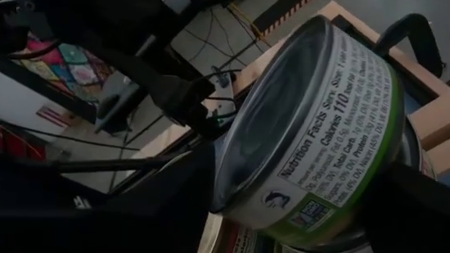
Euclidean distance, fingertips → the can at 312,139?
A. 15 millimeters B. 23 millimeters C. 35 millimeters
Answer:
C.
